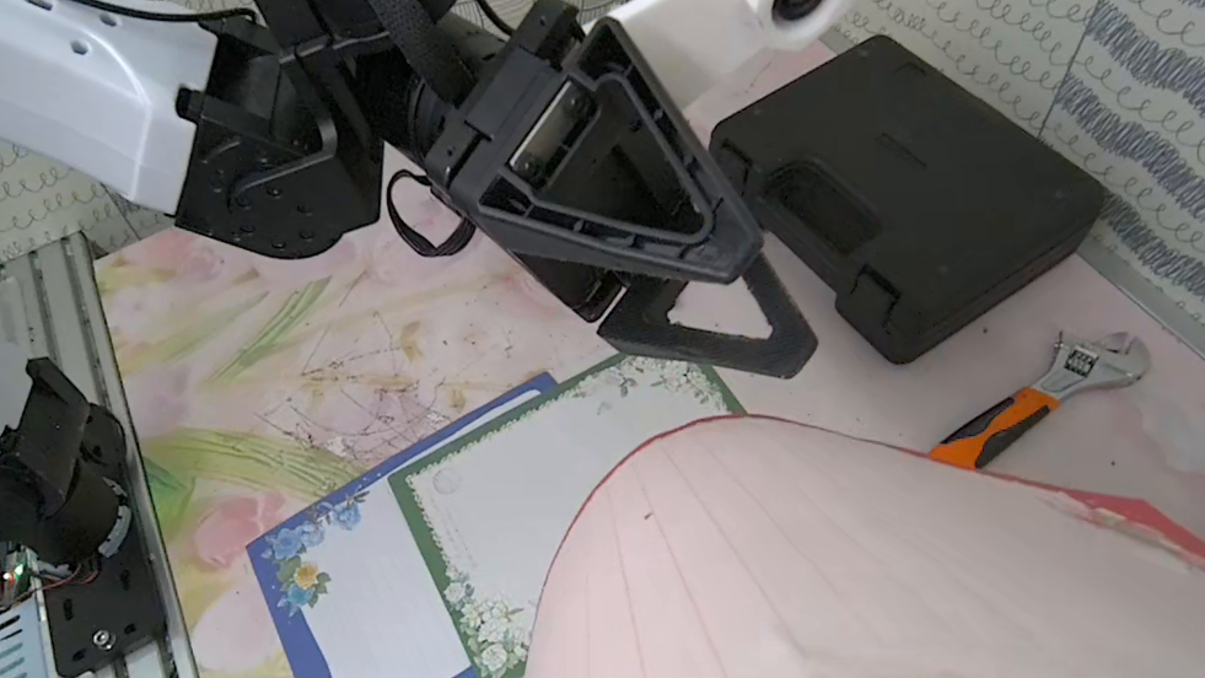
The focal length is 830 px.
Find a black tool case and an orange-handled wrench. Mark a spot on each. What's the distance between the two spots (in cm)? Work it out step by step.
Black tool case: pixel (918, 200), depth ~ 59.5 cm
Orange-handled wrench: pixel (1027, 408), depth ~ 55.7 cm
Difference in the image plane ~ 15.1 cm
Depth difference = 59.5 - 55.7 = 3.8 cm
Total distance = sqrt(difference in the image plane**2 + depth difference**2) = sqrt(15.1**2 + 3.8**2) = 15.6 cm
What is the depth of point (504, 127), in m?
0.24
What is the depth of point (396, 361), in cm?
65.3
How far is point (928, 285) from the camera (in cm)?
55.5
